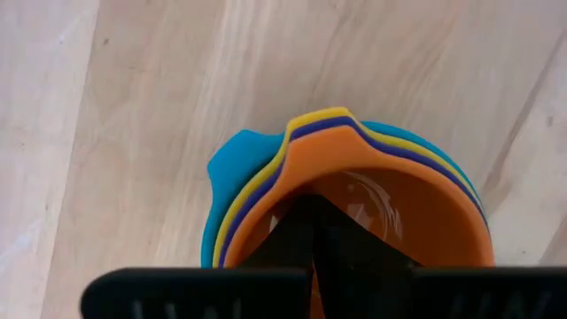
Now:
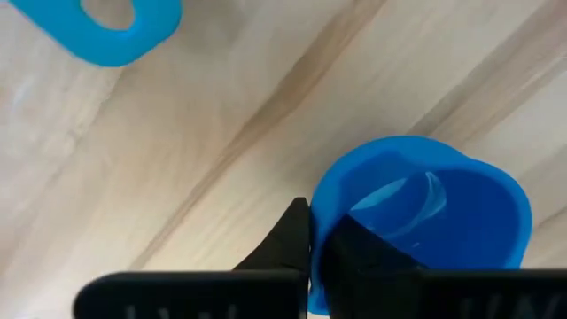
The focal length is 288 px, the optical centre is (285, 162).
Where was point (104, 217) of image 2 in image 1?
out of view
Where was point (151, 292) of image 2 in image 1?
on the gripper
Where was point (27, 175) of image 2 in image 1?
out of view
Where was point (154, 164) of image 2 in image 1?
out of view
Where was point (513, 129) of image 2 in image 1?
out of view
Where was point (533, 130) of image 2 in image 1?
out of view
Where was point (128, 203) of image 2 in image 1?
out of view
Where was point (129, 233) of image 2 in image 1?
out of view
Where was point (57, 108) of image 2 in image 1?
out of view
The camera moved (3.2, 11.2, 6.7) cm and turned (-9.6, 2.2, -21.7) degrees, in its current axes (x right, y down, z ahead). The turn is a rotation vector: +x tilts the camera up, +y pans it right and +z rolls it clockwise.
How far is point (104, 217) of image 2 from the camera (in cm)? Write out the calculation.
Match in image 1: out of view, so can't triangulate
Depth ≈ 12.5 cm
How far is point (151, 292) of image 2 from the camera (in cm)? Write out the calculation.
Match in image 1: it moves with the camera, so can't triangulate
Depth ≈ 3.6 cm
